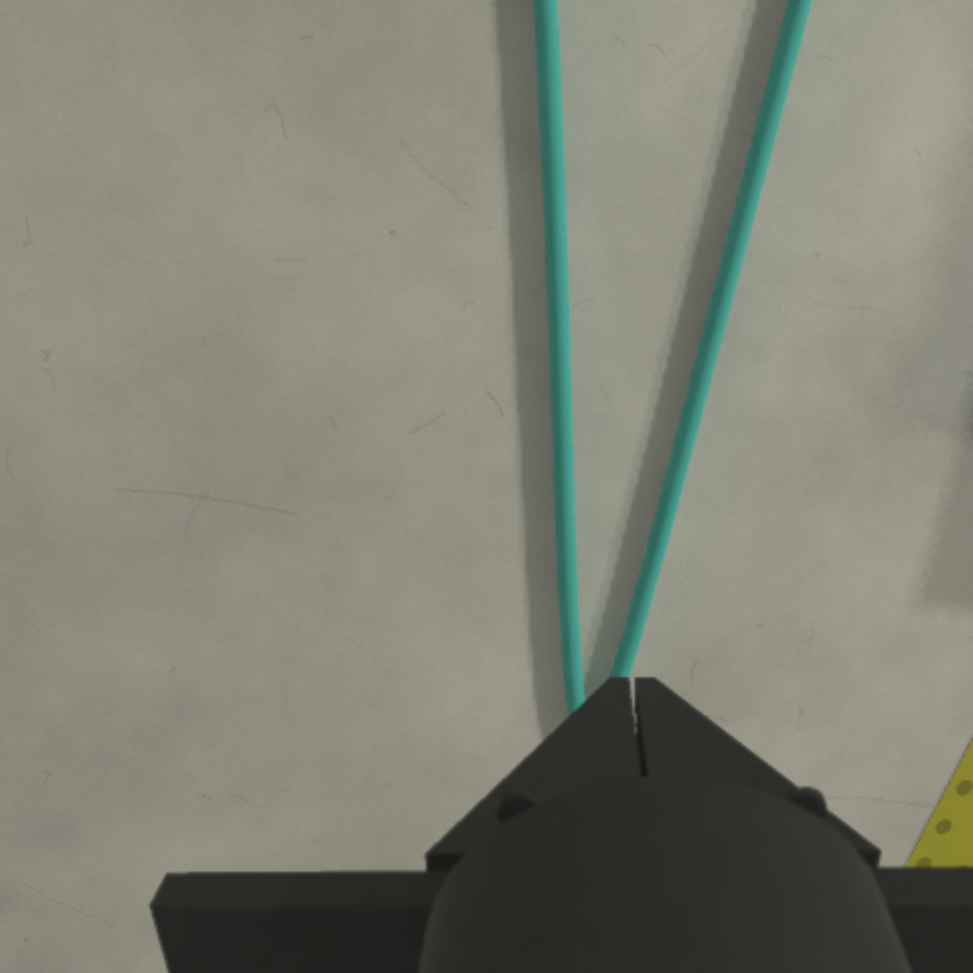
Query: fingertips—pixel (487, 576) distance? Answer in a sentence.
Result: The separation between the fingertips and pixel (487, 576) measures 0.079 m.
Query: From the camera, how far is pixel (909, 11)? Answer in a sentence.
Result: In this image, the depth of pixel (909, 11) is roughly 0.203 m.
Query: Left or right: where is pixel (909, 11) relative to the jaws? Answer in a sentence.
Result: To grasp pixel (909, 11), the jaws have to slide right.
